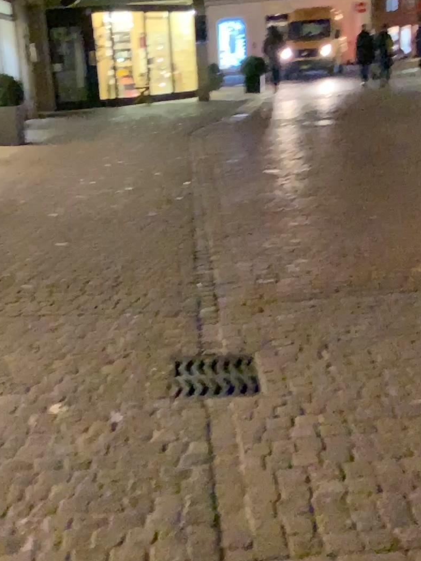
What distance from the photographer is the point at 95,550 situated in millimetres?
2355

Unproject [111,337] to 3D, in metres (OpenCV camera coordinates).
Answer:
(-0.49, 0.28, 4.22)

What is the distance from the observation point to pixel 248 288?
4.92 metres

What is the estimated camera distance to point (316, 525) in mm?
2461

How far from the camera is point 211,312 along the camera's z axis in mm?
4532

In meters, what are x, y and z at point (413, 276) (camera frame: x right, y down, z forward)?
(1.16, -0.02, 4.97)

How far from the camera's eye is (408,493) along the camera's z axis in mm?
2619

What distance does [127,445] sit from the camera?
120 inches

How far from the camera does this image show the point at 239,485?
2719 mm

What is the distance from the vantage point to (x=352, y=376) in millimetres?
3579

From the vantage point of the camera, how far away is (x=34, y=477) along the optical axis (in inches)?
110
